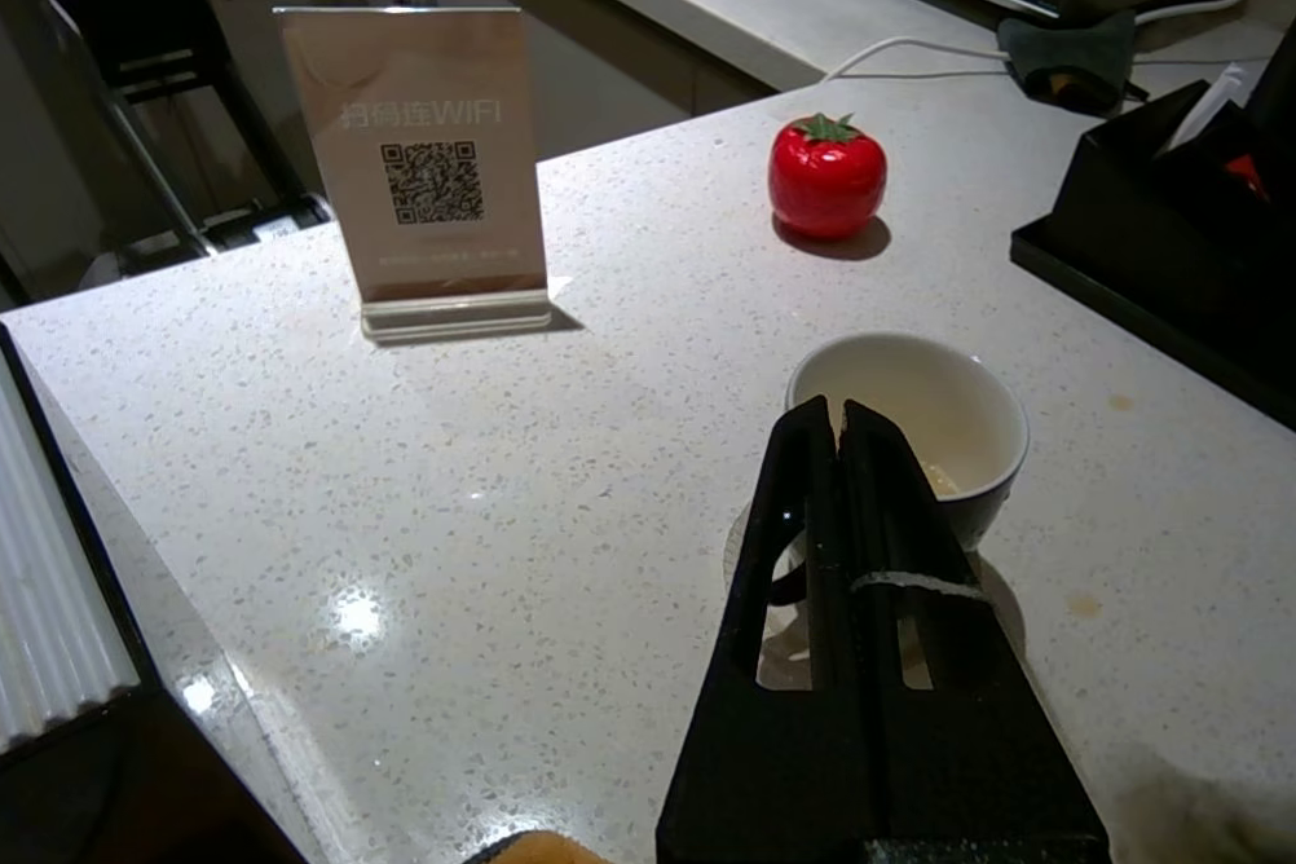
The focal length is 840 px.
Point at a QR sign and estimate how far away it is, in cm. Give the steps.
Pixel: (431, 170)
Opposite edges: (388, 185), (478, 179)
Apparent span = √((478 − 388)² + (185 − 179)²) = 90 px
Physical span ≈ 4.4 cm
Depth = focal length × physical span / apparent span = 840 × 4.4 / 90 = 41.1 cm
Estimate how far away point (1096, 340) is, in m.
0.521
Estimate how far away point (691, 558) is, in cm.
38.1
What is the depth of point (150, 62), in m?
1.088
